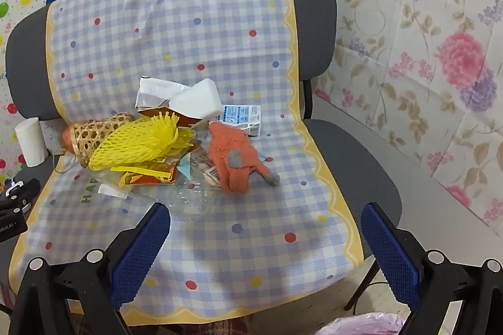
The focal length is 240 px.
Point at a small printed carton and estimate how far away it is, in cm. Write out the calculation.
Position in the image: (242, 115)
Opposite edges: (220, 121), (261, 121)
Size in pixels = 261 - 220 = 41 px
Actual size ≈ 8.4 cm
Distance from the camera = focal length · actual size / size in pixels = 240 · 8.4 / 41 = 49.2 cm
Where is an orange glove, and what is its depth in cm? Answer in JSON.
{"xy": [234, 162], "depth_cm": 32.8}
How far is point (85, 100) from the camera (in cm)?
42.2
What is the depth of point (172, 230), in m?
0.296
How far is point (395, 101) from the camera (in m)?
0.508
